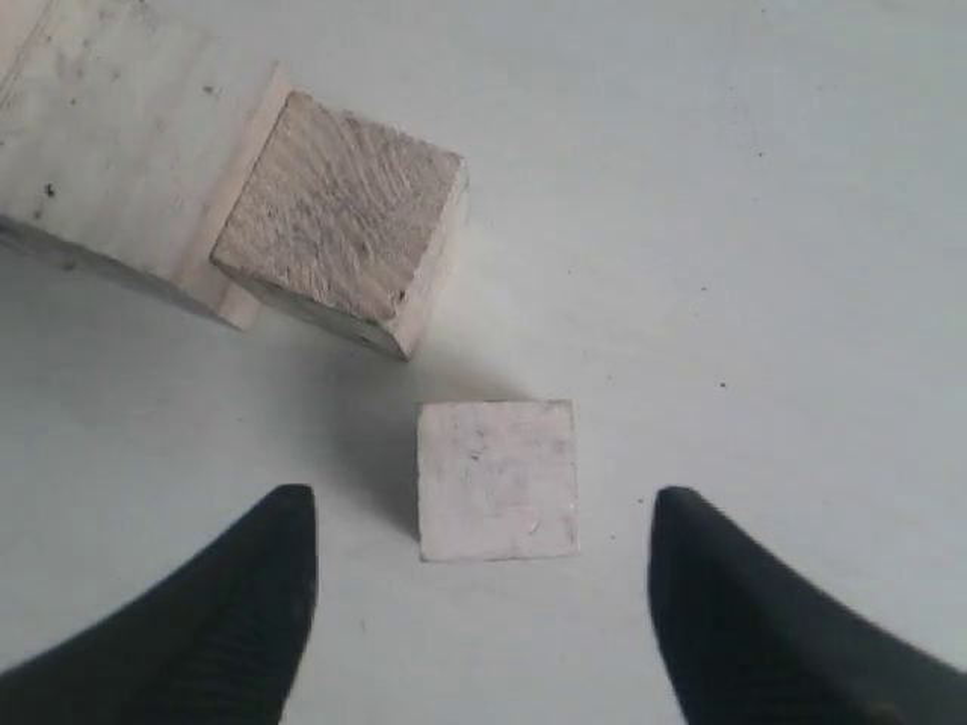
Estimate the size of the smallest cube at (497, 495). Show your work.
Actual size ≈ 3.7 cm
Endpoints: (495, 401), (499, 558)
Apparent size = √((499 - 495)² + (558 - 401)²) = 157 px
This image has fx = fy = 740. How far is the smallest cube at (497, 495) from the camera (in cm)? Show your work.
Depth = focal length · actual size / apparent size = 740 · 3.7 / 157 = 17.4 cm
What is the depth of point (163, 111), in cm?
17.9
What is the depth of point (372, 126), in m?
0.188
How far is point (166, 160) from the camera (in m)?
0.177
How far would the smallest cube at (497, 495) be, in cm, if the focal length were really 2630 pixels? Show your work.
Depth = focal length · actual size / apparent size = 2630 · 3.7 / 157 = 62.0 cm
